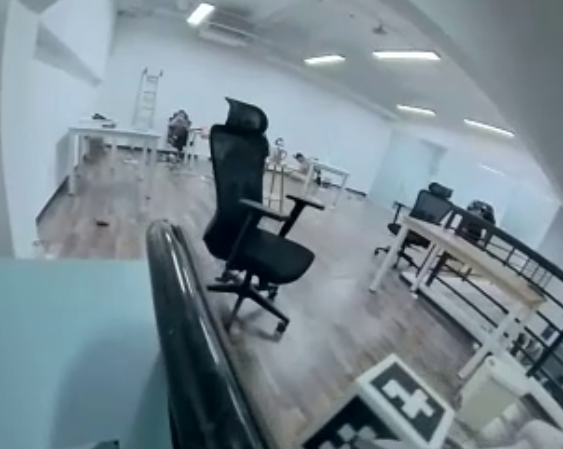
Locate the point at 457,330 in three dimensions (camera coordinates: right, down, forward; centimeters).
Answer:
(180.9, 95.7, 252.6)

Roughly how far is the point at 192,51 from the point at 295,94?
7.710ft

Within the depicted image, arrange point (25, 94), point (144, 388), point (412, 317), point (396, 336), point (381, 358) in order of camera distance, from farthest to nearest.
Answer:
point (412, 317) > point (396, 336) > point (381, 358) > point (25, 94) > point (144, 388)

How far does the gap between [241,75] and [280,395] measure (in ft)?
21.36

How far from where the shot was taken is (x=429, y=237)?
90.30 inches

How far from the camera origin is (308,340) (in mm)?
1679

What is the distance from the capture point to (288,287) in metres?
2.25

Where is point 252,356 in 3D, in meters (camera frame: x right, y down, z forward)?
(-0.143, 0.696, 1.373)

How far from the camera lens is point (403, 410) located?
13.8 cm

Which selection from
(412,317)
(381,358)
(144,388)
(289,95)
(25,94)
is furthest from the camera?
(289,95)

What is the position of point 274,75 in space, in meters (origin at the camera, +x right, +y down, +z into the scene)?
(-0.079, -3.313, 6.283)

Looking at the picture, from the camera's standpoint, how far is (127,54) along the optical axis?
5244 mm

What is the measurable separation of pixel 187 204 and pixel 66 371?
348.0cm

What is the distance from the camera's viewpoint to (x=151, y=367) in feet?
0.95

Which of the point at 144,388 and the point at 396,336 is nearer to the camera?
the point at 144,388

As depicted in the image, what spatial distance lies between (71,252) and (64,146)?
199.9cm

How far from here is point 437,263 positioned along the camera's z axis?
121.14 inches

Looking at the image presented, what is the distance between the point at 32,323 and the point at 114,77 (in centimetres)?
676.7

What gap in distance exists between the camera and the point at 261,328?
5.367 ft

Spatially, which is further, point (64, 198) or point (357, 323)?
point (64, 198)

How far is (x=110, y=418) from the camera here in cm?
20.8

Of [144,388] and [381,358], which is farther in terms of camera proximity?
[381,358]

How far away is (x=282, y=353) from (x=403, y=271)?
105.16 inches
